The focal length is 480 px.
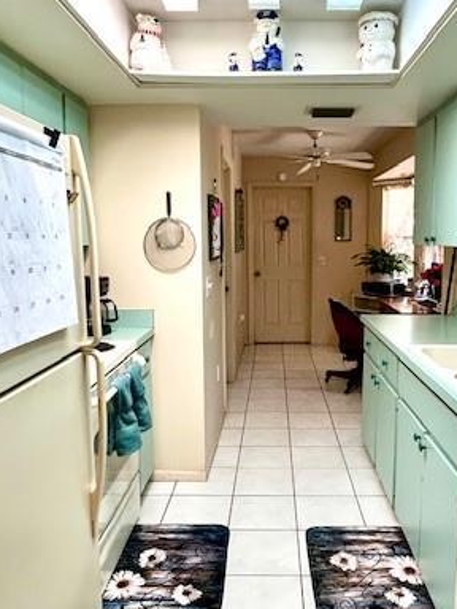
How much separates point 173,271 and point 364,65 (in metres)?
1.44

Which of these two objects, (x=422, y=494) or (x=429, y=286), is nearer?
(x=422, y=494)

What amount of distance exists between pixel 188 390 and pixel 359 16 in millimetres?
2157

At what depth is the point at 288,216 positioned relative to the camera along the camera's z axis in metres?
6.41

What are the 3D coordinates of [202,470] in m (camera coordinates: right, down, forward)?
(-0.14, 0.96, 2.88)

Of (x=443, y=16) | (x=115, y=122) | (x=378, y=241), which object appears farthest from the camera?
(x=378, y=241)

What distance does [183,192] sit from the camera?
8.84ft

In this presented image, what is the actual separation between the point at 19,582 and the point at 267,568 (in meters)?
1.34

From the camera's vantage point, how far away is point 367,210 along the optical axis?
625 centimetres

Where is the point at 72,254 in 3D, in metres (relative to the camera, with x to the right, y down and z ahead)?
(-0.39, -0.13, 1.26)

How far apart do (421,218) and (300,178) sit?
11.2ft

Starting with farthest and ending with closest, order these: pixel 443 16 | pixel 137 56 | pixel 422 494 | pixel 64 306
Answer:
1. pixel 137 56
2. pixel 422 494
3. pixel 443 16
4. pixel 64 306

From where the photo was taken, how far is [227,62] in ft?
7.63

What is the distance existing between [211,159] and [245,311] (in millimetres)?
3334

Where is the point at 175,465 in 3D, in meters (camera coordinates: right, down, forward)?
(-0.30, 0.94, 2.91)

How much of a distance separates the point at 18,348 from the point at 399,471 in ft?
6.18

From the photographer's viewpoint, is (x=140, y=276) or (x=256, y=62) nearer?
(x=256, y=62)

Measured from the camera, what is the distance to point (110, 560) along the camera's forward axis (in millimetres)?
2084

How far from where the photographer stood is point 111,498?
6.86 feet

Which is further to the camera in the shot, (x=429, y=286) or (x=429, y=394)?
(x=429, y=286)

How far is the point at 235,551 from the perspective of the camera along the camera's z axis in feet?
7.29

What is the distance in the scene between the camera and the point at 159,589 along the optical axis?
203cm

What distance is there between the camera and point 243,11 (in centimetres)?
227
